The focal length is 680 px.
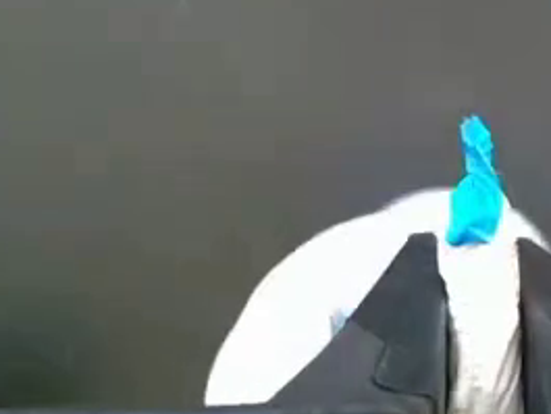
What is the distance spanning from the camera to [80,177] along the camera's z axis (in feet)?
1.19

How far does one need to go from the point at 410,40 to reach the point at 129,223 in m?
0.17

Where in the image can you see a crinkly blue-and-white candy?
[470, 184]

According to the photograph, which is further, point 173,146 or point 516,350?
point 173,146

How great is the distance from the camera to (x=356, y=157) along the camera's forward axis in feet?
1.06

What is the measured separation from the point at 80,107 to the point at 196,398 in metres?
0.17

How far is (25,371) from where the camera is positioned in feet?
1.34

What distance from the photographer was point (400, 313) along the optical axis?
0.08 meters

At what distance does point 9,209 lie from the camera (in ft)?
1.23

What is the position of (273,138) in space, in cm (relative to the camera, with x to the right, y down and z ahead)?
(0.0, -3.3, 33.1)

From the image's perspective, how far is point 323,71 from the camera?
31.5cm

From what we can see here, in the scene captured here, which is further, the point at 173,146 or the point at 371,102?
the point at 173,146

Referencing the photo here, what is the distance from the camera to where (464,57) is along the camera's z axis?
0.30m

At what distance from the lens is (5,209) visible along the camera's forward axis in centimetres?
37.7

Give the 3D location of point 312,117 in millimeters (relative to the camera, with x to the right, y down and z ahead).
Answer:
(19, -43, 323)

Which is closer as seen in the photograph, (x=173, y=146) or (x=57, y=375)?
(x=173, y=146)

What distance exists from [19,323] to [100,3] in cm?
17.9

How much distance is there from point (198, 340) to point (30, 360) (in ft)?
0.31
